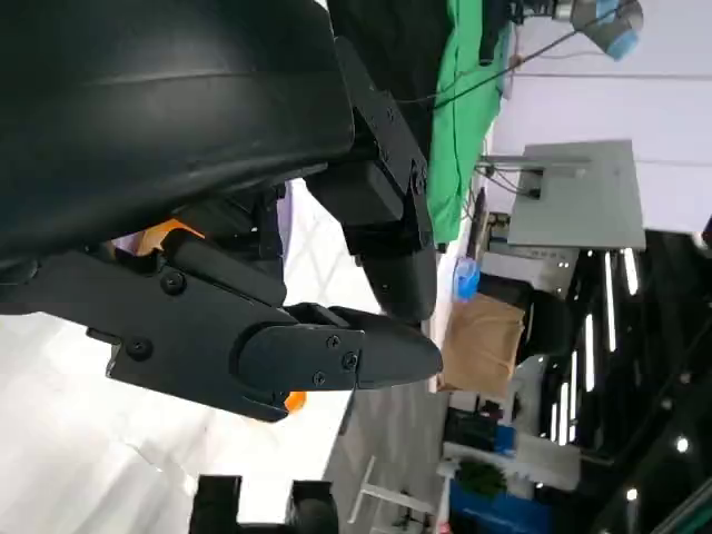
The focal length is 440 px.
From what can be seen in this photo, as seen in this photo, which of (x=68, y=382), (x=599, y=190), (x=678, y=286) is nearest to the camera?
(x=68, y=382)

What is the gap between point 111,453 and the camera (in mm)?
281

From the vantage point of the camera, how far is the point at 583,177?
1.336 m

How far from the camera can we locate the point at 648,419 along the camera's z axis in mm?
4107

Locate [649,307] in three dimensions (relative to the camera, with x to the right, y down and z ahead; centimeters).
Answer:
(304.9, 41.5, 460.9)

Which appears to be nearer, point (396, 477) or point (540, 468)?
point (396, 477)

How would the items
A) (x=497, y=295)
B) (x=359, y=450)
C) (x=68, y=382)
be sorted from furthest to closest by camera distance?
(x=359, y=450)
(x=497, y=295)
(x=68, y=382)

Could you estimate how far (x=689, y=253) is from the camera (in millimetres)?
4227

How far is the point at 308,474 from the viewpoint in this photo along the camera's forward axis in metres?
0.602

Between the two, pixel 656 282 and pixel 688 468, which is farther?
pixel 656 282

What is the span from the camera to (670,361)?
395.7 cm

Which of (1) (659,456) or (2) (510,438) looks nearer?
(1) (659,456)

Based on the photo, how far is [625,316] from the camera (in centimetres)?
498.4

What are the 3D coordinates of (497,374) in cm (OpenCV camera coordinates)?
(41.1, 32.1, 132.5)

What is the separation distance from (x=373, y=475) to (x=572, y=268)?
445.6cm

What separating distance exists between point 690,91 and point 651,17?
340 mm

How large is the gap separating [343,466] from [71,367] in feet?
9.930

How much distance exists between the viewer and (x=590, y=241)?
115.7 centimetres

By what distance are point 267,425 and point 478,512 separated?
5.936 m

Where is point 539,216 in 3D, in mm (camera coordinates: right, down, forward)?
(517, -154, 1279)

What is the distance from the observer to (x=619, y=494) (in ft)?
14.320

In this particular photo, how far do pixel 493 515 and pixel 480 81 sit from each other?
5.739 m

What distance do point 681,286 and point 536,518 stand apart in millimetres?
3221
